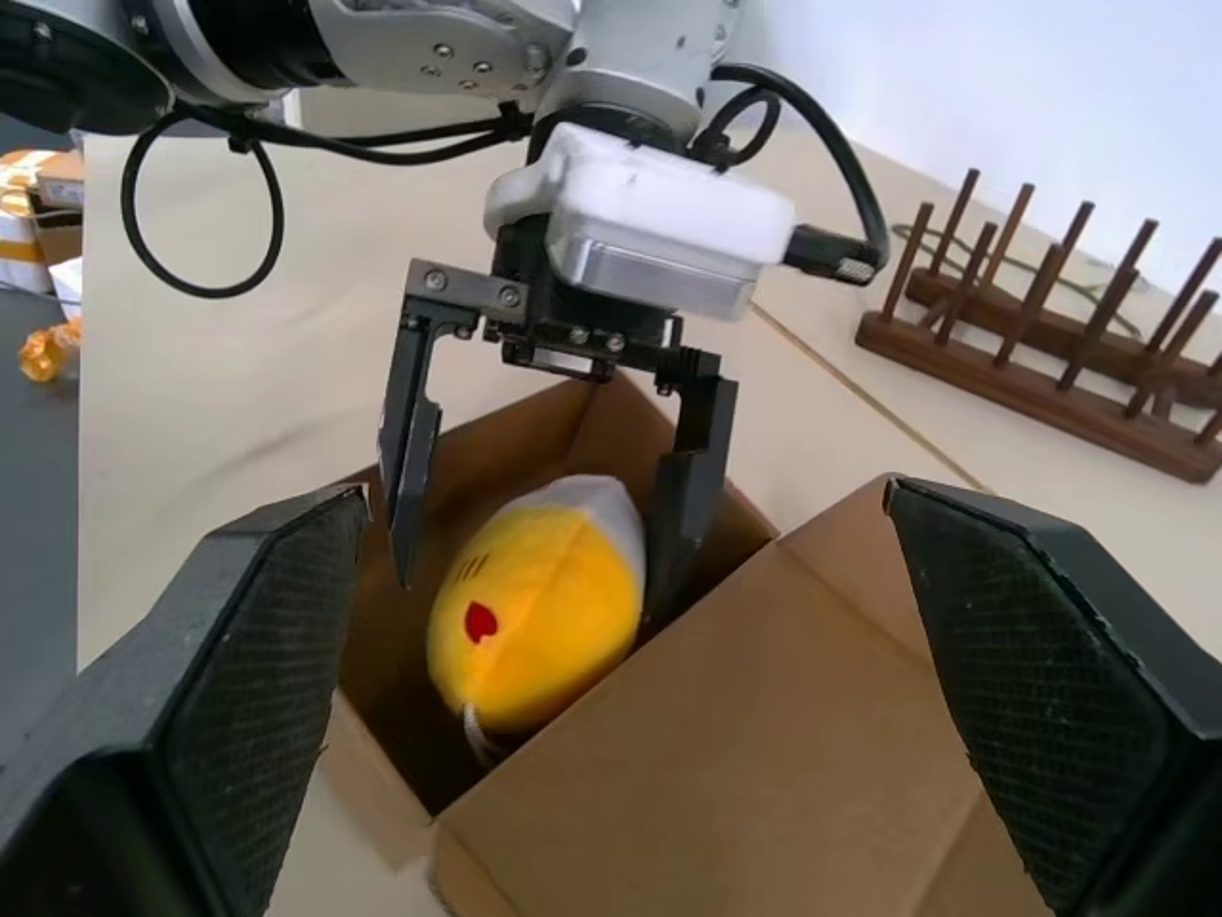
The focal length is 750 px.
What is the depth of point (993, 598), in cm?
7.7
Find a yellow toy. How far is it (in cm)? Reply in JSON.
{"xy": [537, 610], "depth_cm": 20.2}
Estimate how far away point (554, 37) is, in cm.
22.2
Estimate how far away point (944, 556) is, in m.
0.089
